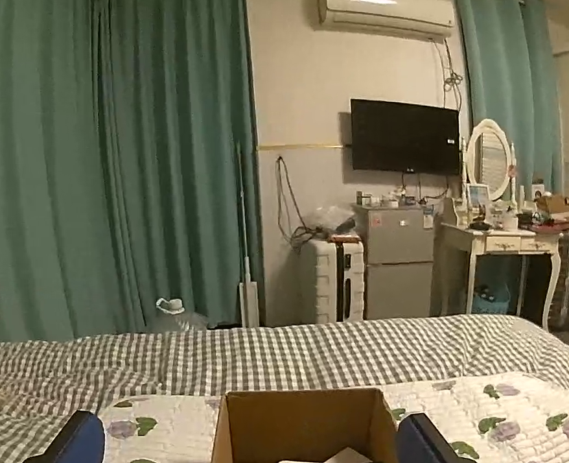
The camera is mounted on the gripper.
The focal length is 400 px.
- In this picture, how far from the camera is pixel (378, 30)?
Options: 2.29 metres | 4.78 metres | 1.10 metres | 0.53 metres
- 2.29 metres
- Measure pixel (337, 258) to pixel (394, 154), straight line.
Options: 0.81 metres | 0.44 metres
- 0.81 metres
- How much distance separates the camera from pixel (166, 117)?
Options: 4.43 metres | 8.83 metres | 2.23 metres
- 2.23 metres
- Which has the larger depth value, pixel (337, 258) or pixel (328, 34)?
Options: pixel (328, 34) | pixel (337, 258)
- pixel (328, 34)
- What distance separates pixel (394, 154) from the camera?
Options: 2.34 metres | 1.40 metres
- 2.34 metres
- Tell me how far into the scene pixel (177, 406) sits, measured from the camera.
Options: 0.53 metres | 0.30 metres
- 0.53 metres
